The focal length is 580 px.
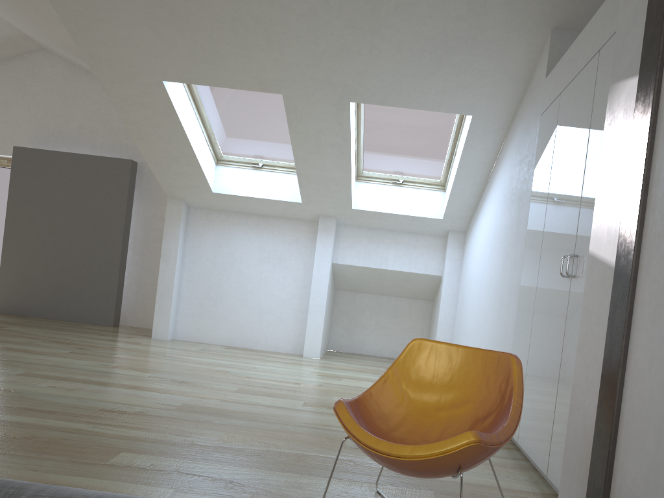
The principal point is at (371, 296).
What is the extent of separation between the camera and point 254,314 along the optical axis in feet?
23.3

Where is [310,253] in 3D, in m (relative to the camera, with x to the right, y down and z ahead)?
(-0.75, -0.53, 7.08)

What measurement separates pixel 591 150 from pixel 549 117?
1.01 metres

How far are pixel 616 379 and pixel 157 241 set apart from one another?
7.28 m

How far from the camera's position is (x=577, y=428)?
216cm

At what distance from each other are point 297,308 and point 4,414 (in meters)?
4.14

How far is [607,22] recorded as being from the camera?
283 centimetres

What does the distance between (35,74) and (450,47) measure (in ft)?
21.5

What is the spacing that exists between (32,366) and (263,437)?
7.84 feet

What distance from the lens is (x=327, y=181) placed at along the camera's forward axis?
6175mm

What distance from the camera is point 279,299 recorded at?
710cm

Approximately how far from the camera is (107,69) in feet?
16.1

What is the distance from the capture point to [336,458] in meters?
2.21

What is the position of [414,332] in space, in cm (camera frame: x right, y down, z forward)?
(59, 49, 791)

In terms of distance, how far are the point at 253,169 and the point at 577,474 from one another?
5.49 m

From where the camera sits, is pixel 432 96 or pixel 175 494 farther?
pixel 432 96

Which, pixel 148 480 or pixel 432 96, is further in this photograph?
pixel 432 96

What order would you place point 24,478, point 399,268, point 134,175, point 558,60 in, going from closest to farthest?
point 24,478, point 558,60, point 399,268, point 134,175

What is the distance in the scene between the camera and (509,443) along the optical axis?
3827 millimetres

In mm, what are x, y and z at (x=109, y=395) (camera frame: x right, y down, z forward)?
(-1749, 660, 3834)

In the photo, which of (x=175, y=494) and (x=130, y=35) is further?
(x=130, y=35)

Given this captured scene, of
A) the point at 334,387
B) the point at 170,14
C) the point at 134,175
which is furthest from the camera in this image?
the point at 134,175

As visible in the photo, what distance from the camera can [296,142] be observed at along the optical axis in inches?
220
